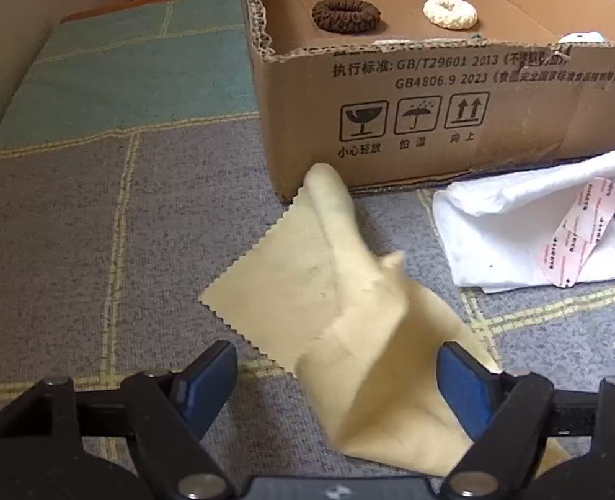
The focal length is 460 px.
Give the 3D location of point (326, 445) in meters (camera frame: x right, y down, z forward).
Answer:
(0.006, 0.066, 0.147)

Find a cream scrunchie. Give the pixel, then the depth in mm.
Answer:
(450,12), 301 mm

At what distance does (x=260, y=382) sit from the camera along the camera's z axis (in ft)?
0.531

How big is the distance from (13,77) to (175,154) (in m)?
0.199

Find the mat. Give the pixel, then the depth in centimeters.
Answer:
(64, 227), 20.7 centimeters

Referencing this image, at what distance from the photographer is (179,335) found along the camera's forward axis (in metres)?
0.174

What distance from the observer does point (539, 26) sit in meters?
0.324

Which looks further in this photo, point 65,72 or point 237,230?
point 65,72

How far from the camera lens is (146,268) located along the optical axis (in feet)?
0.634

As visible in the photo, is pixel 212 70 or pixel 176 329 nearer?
pixel 176 329

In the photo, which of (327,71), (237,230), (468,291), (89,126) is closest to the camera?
(327,71)

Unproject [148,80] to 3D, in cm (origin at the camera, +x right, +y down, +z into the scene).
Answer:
(-10.9, -11.4, 28.6)

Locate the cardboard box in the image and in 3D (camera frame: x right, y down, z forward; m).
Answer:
(467,116), at (0.071, -0.059, 0.191)

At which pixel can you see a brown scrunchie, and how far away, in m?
[351, 15], 0.285 m

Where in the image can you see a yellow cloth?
[343,283]

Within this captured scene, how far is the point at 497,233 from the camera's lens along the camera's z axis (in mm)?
194

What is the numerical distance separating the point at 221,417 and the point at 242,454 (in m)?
0.015

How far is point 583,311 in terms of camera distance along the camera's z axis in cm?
17.5

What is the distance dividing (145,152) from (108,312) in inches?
3.92

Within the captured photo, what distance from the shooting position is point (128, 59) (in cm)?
30.7

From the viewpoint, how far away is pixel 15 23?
29.5 centimetres

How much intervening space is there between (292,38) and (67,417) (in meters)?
0.275
